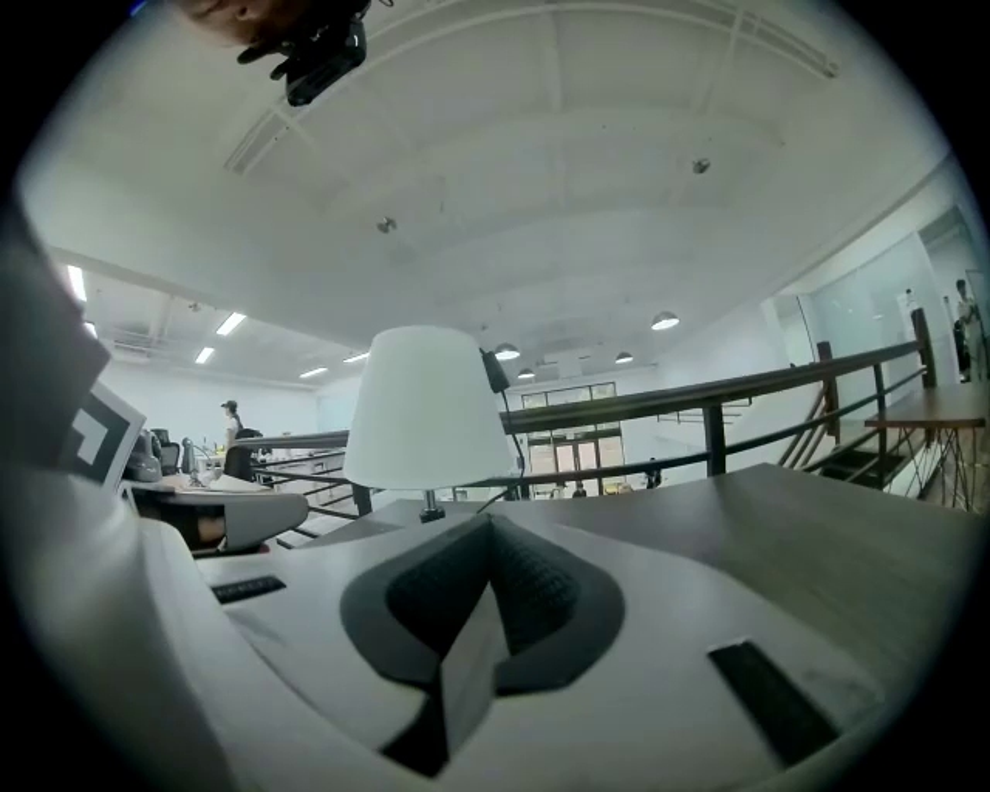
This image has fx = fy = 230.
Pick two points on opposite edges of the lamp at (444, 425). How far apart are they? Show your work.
Real size ~ 17.4 cm
Opposite edges: (356, 406), (510, 440)
Size in the image = sqrt((510 - 356)**2 + (440 - 406)**2) = 158 px
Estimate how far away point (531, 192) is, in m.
2.223
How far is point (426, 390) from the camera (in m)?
0.224
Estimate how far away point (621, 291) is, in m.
4.207
